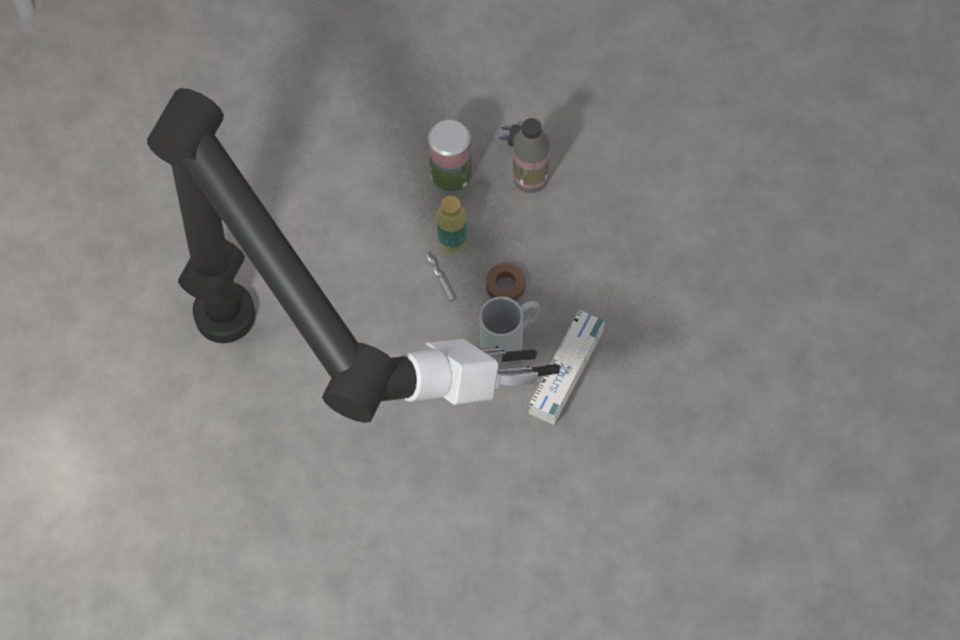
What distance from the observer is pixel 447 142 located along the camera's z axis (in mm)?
3128

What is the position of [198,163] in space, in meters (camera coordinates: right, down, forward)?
(-0.362, -0.201, 2.580)

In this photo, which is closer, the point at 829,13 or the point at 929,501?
the point at 929,501

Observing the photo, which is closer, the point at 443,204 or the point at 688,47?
the point at 443,204

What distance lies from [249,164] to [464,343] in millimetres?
714

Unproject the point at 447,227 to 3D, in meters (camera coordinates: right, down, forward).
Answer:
(-0.050, -0.143, 3.109)

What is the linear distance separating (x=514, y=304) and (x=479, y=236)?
202 mm

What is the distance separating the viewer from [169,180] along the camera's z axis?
3245mm

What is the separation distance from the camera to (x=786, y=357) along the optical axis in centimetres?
309.5

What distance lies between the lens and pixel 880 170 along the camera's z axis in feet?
10.62

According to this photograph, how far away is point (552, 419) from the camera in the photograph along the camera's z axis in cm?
303.5

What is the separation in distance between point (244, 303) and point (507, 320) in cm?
40.8

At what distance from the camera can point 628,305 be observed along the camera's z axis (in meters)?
3.14

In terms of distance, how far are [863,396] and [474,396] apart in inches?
28.39

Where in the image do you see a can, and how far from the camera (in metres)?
(450, 155), 3.122 metres

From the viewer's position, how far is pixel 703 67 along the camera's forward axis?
10.907ft

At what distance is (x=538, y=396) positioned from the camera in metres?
3.03
